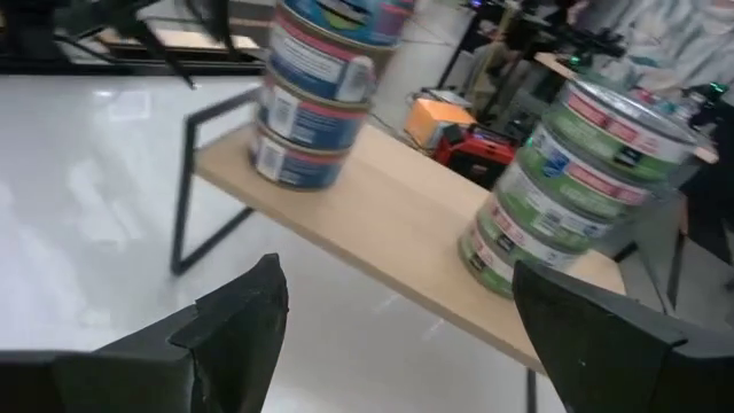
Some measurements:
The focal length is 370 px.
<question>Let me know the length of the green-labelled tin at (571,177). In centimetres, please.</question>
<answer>around 7.7cm</answer>
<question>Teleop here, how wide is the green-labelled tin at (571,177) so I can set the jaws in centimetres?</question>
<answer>around 3.2cm</answer>
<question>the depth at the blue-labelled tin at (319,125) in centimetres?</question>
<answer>around 25.7cm</answer>
